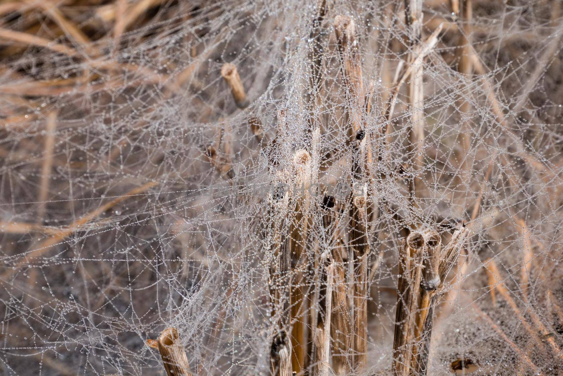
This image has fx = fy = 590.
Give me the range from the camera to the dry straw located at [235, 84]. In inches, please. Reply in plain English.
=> In this image, the depth of the dry straw located at [235, 84] is roughly 8.2 in.
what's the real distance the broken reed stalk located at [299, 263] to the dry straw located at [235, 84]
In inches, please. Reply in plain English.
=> The distance separating the broken reed stalk located at [299, 263] and the dry straw located at [235, 84] is roughly 3.0 in.
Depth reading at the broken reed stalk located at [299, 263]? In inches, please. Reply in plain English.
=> The range from the camera to the broken reed stalk located at [299, 263] is 6.4 in.
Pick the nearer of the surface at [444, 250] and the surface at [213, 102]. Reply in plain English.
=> In the depth comparison of the surface at [444, 250] and the surface at [213, 102], the closer one is the surface at [444, 250].
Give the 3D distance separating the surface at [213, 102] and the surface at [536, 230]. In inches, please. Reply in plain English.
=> The direct distance between the surface at [213, 102] and the surface at [536, 230] works out to 5.8 in.
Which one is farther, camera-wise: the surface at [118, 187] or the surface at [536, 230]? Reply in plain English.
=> Between the surface at [536, 230] and the surface at [118, 187], the one that lies farther from the camera is the surface at [118, 187].
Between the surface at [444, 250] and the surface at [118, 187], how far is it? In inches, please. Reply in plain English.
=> Going straight from the surface at [118, 187] to the surface at [444, 250] covers 6.6 in.
